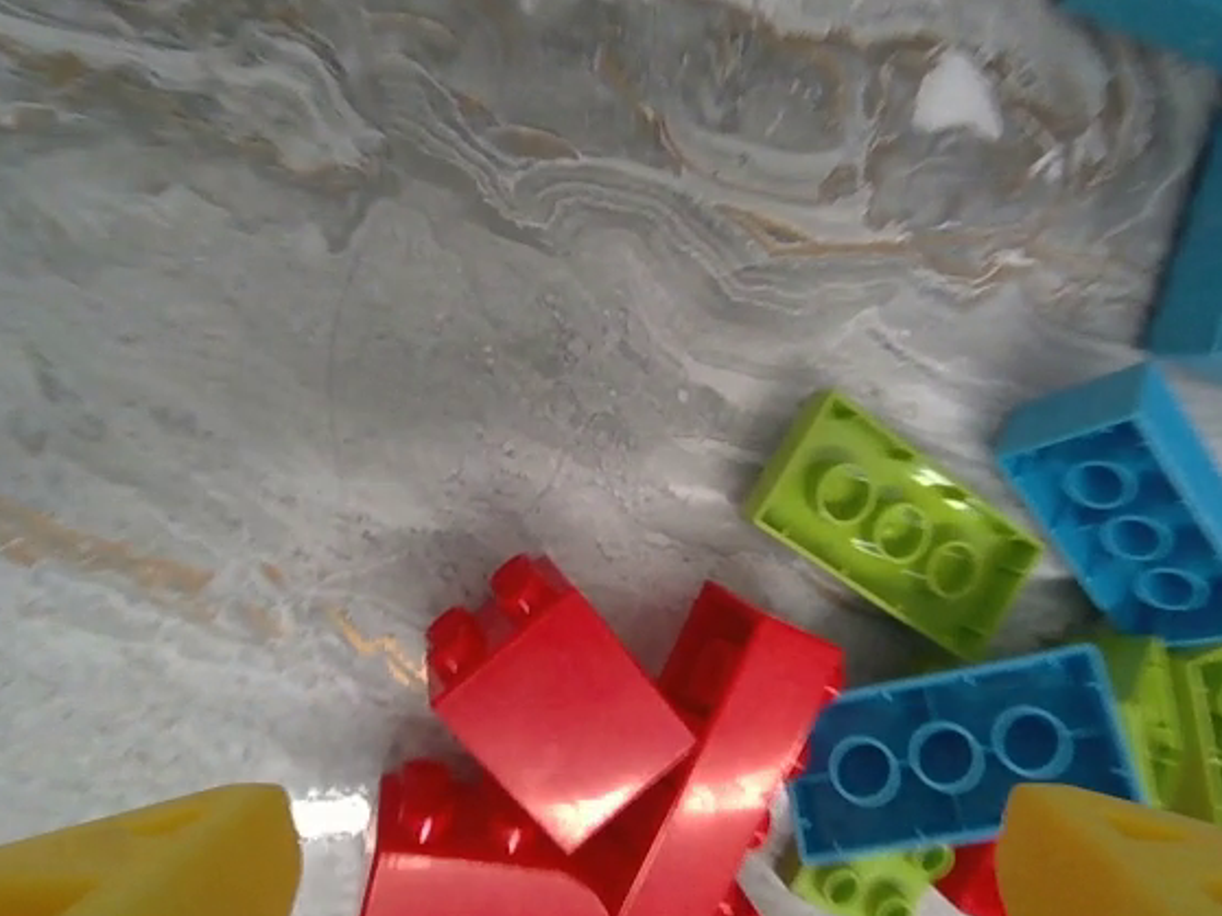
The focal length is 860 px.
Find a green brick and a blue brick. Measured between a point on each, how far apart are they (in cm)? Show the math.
Green brick: at (849, 495), depth: about 18.2 cm
Blue brick: at (917, 761), depth: about 16.8 cm
Difference in the image plane: about 5.4 cm
Depth difference = 18.2 - 16.8 = 1.4 cm
Total distance = sqrt(difference in the image plane^2 + depth difference^2) = sqrt(5.4^2 + 1.4^2) = 5.6 cm
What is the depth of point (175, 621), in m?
0.16
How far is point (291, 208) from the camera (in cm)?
15.6
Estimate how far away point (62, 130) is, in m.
0.15
